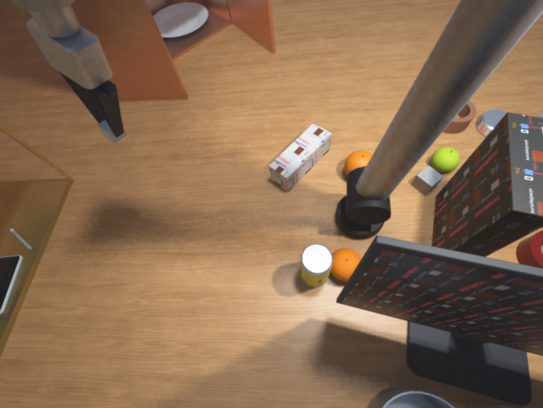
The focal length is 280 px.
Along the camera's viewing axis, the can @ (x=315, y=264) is 56 cm out.
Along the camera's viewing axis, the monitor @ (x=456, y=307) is 35 cm out.
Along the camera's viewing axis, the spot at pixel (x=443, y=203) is 66 cm out.
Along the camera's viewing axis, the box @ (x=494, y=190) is 45 cm out.
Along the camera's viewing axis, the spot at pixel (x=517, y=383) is 53 cm out.
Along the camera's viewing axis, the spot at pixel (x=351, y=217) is 62 cm out.
